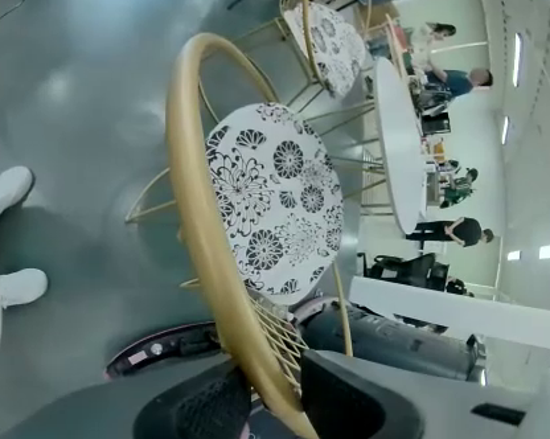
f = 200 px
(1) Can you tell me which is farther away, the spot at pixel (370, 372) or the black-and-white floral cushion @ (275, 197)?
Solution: It's the black-and-white floral cushion @ (275, 197).
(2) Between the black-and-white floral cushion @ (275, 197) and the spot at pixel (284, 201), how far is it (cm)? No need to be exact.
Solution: roughly 3 cm
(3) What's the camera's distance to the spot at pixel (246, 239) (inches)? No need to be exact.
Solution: The camera is 13 in from the spot at pixel (246, 239).
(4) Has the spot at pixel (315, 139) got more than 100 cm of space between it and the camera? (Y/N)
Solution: N.
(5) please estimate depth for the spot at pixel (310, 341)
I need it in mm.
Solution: Around 974 mm.
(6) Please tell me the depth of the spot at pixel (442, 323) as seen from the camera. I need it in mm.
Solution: The depth is 1045 mm.
